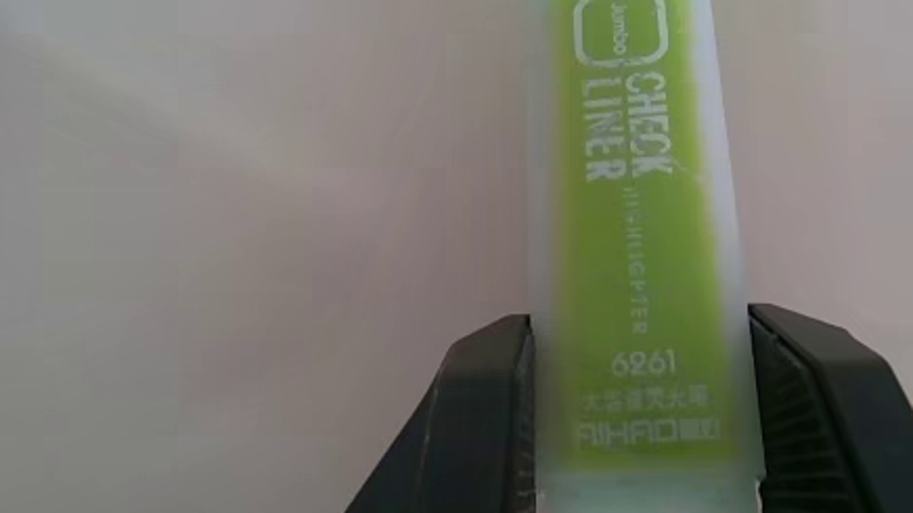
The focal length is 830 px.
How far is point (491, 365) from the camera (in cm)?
7.6
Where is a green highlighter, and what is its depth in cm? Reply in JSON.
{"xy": [633, 185], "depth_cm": 9.1}
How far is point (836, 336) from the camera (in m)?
0.080
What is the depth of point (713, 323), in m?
0.086
